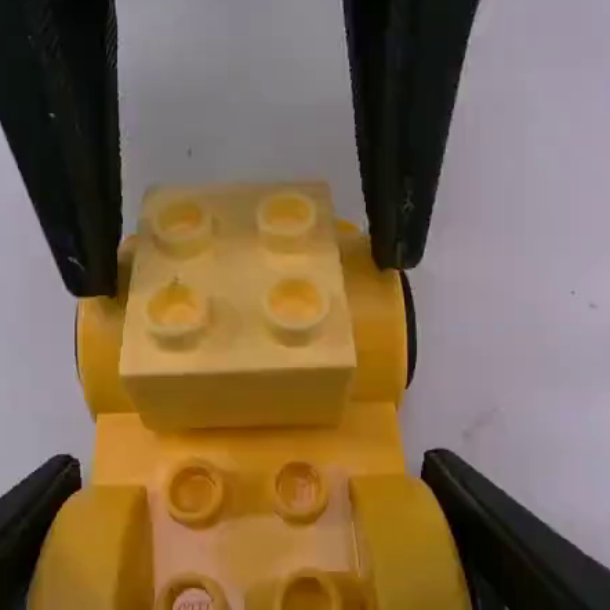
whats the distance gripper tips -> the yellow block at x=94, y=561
The gap is 1.3 in.

